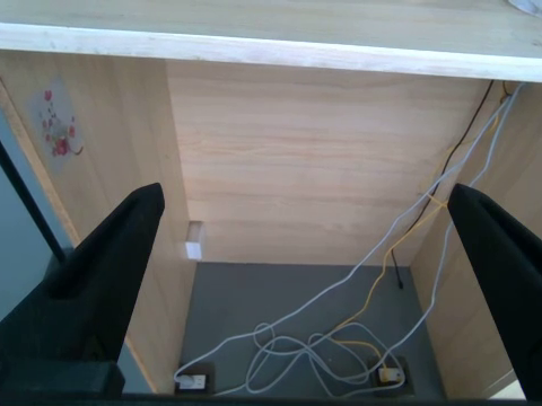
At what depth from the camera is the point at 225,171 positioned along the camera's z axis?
817 mm

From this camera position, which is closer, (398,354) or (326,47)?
(326,47)

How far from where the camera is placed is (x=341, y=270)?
1115 mm

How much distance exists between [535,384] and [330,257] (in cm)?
103.4

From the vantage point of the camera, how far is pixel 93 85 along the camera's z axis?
39.4cm

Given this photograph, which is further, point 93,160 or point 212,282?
point 212,282

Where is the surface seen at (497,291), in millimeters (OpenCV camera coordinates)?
(66, 26, 104)

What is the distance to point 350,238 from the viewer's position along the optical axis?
1041mm

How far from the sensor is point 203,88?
0.66 metres

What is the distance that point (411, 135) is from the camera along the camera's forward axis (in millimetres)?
785

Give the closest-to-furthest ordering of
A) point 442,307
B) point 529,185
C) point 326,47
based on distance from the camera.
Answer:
1. point 326,47
2. point 529,185
3. point 442,307

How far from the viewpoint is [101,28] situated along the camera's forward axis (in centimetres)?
26.0

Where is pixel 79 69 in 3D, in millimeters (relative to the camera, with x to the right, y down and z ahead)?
(-187, -131, 366)

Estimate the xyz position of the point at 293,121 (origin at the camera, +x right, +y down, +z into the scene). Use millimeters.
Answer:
(44, -160, 734)

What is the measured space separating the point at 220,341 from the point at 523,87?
2.931ft

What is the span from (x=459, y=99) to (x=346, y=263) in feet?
1.92

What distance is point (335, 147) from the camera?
79.1 centimetres

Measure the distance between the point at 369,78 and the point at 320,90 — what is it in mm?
104

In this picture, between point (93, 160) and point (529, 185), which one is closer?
point (93, 160)

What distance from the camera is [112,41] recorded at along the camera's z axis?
0.868ft

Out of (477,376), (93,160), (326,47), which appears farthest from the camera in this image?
(477,376)

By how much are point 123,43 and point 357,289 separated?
38.09 inches

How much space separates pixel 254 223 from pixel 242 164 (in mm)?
210
